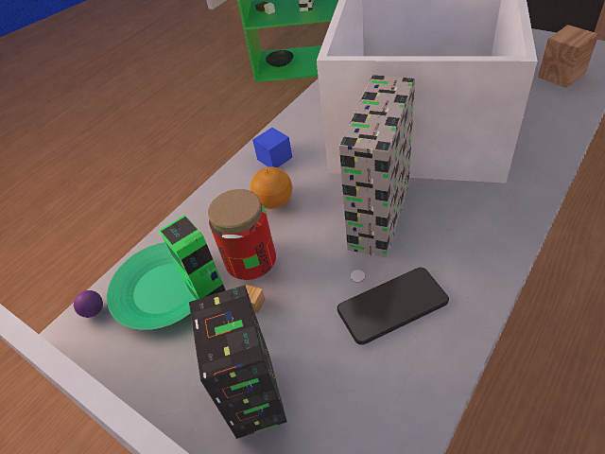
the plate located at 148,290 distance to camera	74.2cm
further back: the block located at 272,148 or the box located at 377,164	the block
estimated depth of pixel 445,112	73.5cm
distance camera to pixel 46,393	137.0cm
